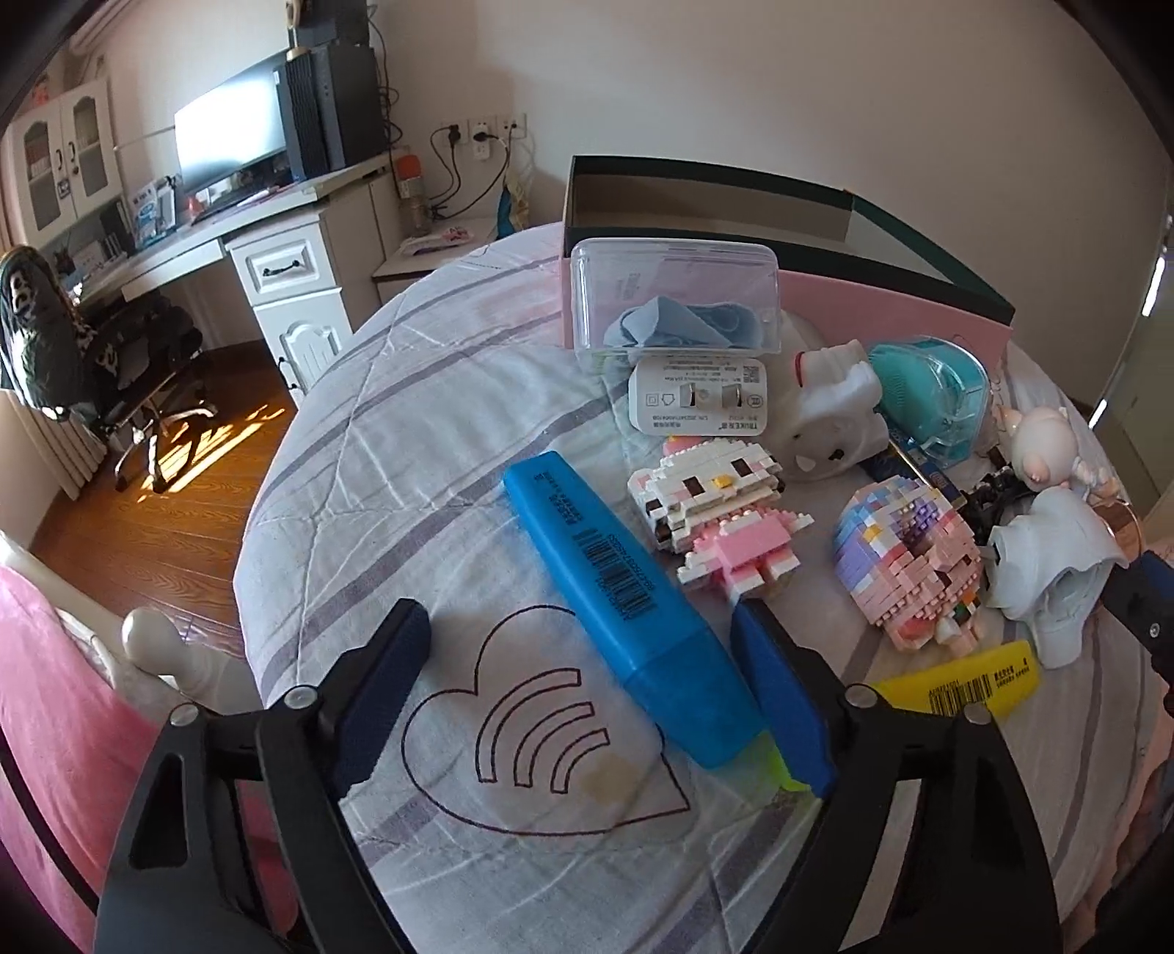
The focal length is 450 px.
Query: What's the distance to the pink box from the camera position? Reply in plain English.
Result: About 6.8 in.
Query: What's the distance to the blue highlighter from the camera position? Reply in plain English.
Result: About 4.1 in.
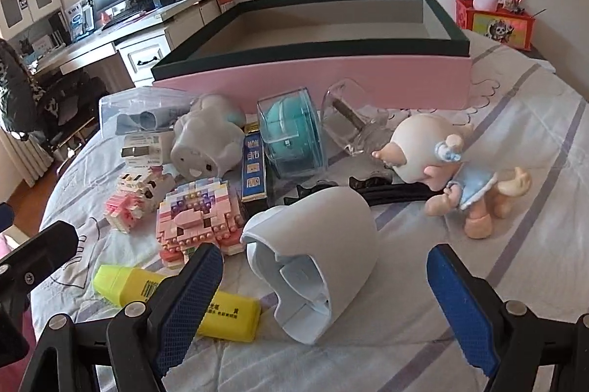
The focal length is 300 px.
Query: What's the distance to the pink box from the camera position? Reply in plain English.
Result: About 8.8 in.
Query: What's the distance to the yellow marker from the camera position? Reply in plain English.
Result: About 4.5 in.
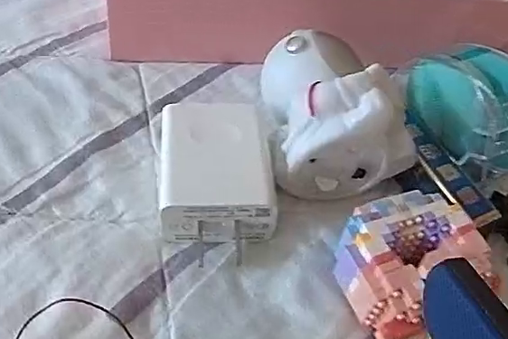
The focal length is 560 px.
Query: What's the distance to the pink block toy at x=392, y=268 from the camera position? Reply in plain English.
Result: About 6.1 in.
Query: What's the distance to the white charger from the camera position? Reply in plain English.
Result: About 7.3 in.
